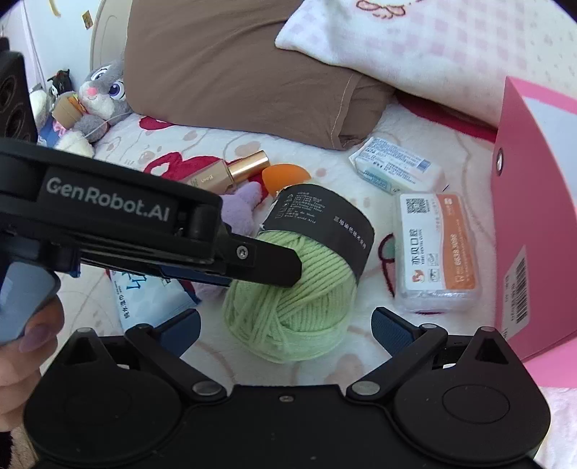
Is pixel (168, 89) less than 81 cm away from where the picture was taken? Yep.
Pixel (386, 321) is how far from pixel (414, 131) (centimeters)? 24.1
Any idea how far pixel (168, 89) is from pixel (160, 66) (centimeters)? 6.3
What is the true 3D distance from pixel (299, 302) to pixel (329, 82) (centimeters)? 24.9
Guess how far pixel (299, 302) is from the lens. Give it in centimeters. 13.2
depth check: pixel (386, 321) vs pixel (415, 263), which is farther pixel (415, 263)
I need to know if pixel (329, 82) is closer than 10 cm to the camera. Nope.
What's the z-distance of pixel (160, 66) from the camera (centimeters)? 38.6
